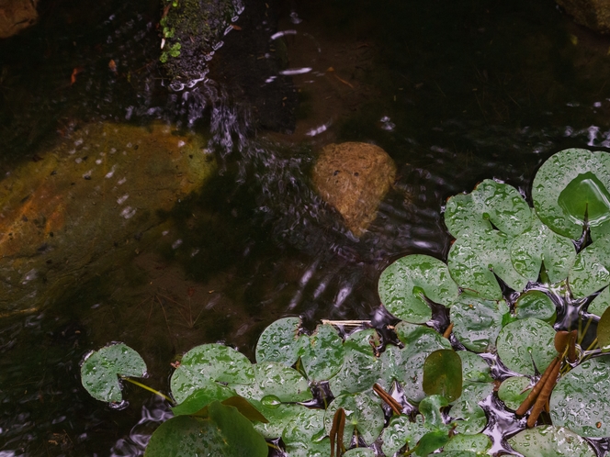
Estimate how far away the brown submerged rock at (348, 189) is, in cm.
220.8
